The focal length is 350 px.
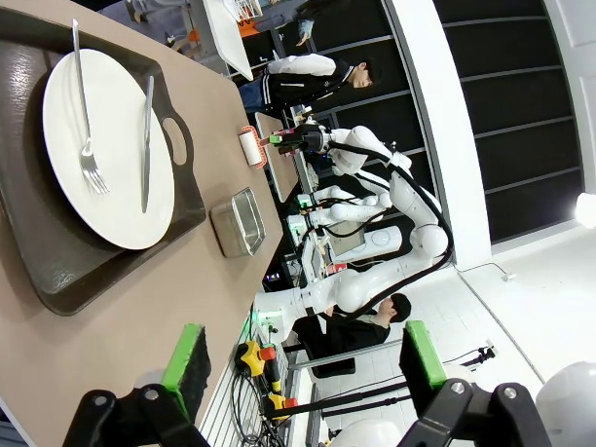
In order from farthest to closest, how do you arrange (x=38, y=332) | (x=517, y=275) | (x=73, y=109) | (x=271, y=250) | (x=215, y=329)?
1. (x=517, y=275)
2. (x=271, y=250)
3. (x=215, y=329)
4. (x=73, y=109)
5. (x=38, y=332)

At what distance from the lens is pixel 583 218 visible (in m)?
2.54

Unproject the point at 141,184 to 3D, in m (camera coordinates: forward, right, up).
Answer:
(0.435, -0.206, 0.052)

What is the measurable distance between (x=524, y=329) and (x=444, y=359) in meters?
0.88

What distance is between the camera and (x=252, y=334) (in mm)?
1107

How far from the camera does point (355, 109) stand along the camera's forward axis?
462.0 cm

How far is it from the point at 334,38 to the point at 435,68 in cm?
138.8

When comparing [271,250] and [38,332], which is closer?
[38,332]

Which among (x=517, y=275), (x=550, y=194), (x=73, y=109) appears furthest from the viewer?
(x=550, y=194)

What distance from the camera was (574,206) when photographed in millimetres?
4337

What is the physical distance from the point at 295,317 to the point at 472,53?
4459 mm

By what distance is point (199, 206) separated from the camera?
589 mm

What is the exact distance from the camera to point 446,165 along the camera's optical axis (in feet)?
14.56

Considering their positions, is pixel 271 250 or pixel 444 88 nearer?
pixel 271 250

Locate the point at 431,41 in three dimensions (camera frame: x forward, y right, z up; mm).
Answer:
(3999, 1745, 2398)

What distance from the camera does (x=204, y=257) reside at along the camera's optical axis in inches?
23.60

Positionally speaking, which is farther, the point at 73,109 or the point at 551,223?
the point at 551,223

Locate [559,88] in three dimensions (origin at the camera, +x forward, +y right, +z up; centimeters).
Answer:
(388.3, 378.9, 200.0)

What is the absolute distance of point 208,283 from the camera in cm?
58.8

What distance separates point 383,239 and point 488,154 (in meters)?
1.90

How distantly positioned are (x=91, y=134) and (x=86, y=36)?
14.2 cm

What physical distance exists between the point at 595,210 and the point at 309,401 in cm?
293.8

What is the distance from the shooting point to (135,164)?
1.403ft
